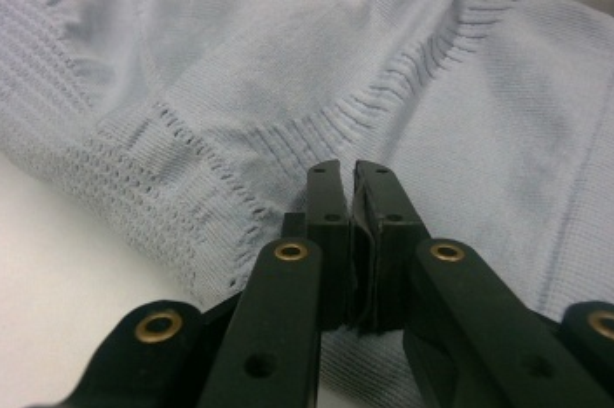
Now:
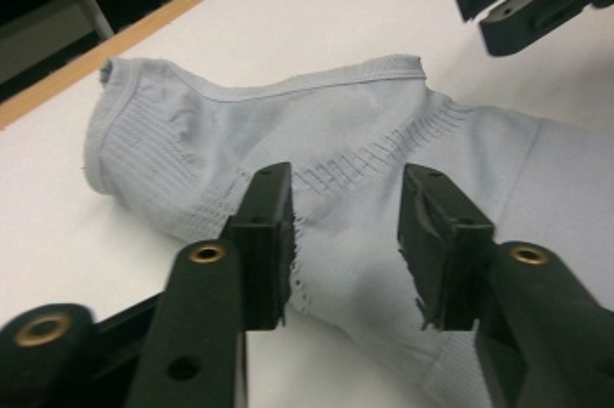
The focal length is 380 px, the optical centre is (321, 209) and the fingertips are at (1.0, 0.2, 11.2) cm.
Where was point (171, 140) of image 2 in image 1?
[48, 35]
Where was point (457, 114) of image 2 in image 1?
[497, 15]
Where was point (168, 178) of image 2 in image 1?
[36, 97]
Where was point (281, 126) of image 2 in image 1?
[236, 37]
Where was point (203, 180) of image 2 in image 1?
[101, 104]
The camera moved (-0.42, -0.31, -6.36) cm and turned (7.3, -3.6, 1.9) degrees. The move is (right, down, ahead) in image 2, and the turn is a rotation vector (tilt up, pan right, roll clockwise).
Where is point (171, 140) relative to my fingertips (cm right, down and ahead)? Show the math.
In image 1: (48, 35)
Lens distortion: small
With the camera's turn undone = (48, 35) rotated by (-7.3, 3.6, -1.9) degrees = (90, 104)
Disparity in x = 90 - 171 = -81 px
Pixels from centre = 90 - 321 = -231 px
Depth = (focal length · move right - pixels from centre · move ahead) / disparity = (380 · (-0.42) - (-231) · (-6.36)) / (-81) = (-159.6 - 1469.16) / (-81) = -1628.76 / (-81) = 20.1 cm
Right of the camera = (x - centre x) · depth / focal length = (171 - 321) · 20.1 / 380 = -7.9 cm
Down from the camera = (y - centre y) · depth / focal length = (140 - 209) · 20.1 / 380 = -3.6 cm
From the fingertips = (right, down, depth) - fingertips = (-7.9, -3.6, 20.1) - (1.0, 0.2, 11.2) = (-8.9, -3.8, 8.9) cm
Between the fingers? no
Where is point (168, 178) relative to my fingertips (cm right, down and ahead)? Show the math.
In image 1: (36, 97)
Lens distortion: small
With the camera's turn undone = (36, 97) rotated by (-7.3, 3.6, -1.9) degrees = (76, 160)
Disparity in x = 76 - 168 = -92 px
Pixels from centre = 76 - 321 = -245 px
Depth = (focal length · move right - pixels from centre · move ahead) / disparity = (380 · (-0.42) - (-245) · (-6.36)) / (-92) = (-159.6 - 1558.2) / (-92) = -1717.8 / (-92) = 18.7 cm
Right of the camera = (x - centre x) · depth / focal length = (168 - 321) · 18.7 / 380 = -7.5 cm
Down from the camera = (y - centre y) · depth / focal length = (178 - 209) · 18.7 / 380 = -1.5 cm
From the fingertips = (right, down, depth) - fingertips = (-7.5, -1.5, 18.7) - (1.0, 0.2, 11.2) = (-8.5, -1.7, 7.5) cm
Between the fingers? no
